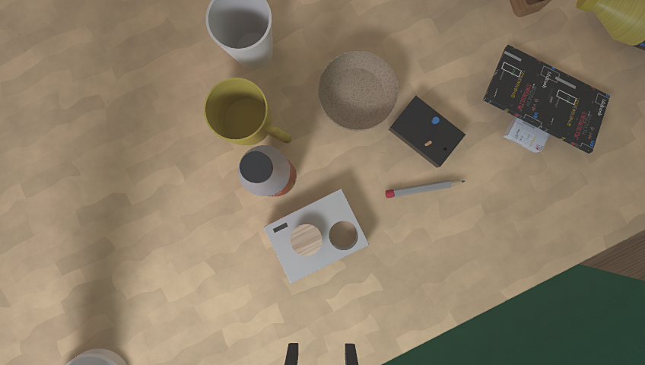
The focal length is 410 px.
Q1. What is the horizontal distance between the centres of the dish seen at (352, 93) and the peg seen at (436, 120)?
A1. 108 millimeters

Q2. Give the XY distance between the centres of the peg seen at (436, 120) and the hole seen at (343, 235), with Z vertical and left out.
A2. 192 millimeters

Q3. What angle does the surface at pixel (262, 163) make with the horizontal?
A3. 0 deg

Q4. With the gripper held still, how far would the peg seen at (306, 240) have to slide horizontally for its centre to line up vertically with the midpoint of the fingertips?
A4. 25 millimeters

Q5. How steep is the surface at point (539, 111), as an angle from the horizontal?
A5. 14 deg

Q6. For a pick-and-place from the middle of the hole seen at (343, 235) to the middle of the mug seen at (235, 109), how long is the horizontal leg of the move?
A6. 199 millimeters

